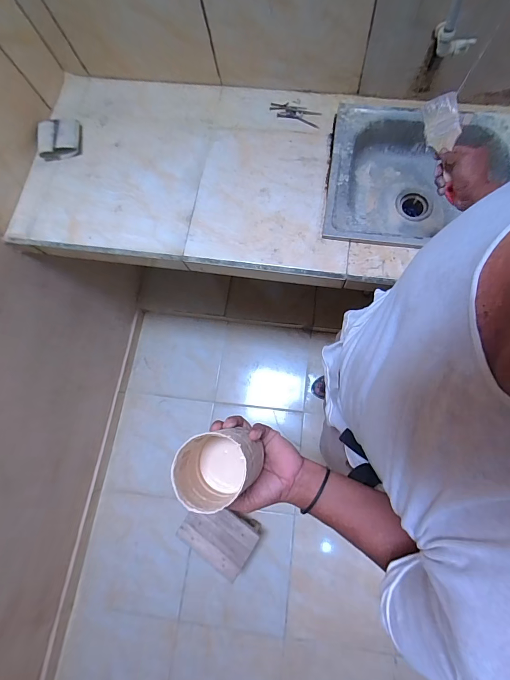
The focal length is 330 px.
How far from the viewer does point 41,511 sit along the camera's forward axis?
1230mm

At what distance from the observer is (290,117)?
860mm

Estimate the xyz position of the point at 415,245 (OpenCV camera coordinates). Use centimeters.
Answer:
(38.2, -22.7, 73.6)

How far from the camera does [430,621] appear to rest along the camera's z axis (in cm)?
24.7

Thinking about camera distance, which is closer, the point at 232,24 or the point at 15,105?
the point at 232,24

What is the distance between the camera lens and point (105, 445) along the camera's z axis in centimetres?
145.4

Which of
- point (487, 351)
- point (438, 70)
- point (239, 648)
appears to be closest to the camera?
point (487, 351)

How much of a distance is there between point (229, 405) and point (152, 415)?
338 mm

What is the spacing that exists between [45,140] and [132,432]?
114.1 cm

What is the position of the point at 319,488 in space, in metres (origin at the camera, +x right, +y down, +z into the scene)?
(0.092, 0.201, 0.473)

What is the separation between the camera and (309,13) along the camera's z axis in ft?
2.334

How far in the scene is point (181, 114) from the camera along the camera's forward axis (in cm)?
91.1

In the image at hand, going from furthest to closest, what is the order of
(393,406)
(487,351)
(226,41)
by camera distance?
(226,41) > (393,406) > (487,351)

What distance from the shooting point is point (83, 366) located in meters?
1.244

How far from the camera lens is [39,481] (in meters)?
1.202

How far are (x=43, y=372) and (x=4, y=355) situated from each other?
14.2 centimetres

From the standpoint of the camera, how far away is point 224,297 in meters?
1.427

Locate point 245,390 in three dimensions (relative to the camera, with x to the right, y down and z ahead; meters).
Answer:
(-0.032, 0.215, 1.546)

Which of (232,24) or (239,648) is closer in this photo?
(232,24)

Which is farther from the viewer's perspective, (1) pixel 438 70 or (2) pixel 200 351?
(2) pixel 200 351

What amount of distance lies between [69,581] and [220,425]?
4.400 ft

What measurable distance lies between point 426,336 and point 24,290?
1.090 meters

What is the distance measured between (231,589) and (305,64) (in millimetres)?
1797
